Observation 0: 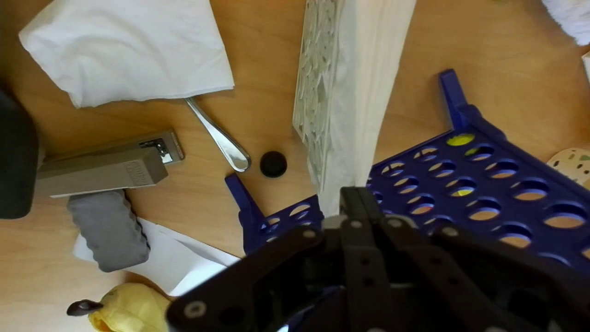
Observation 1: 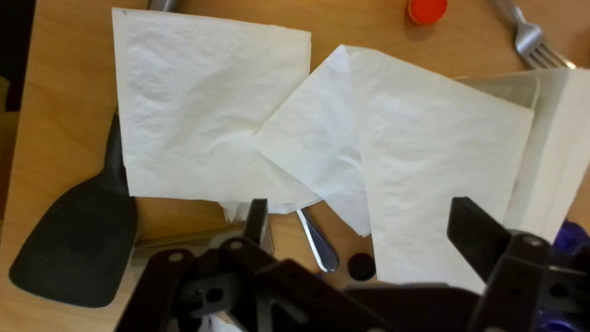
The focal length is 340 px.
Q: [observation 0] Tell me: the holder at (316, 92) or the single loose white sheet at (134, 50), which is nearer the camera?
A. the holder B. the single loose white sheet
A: A
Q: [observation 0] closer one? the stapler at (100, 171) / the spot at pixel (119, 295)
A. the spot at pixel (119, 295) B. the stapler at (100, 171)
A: B
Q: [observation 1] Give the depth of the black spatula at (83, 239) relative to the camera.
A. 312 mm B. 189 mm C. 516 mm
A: A
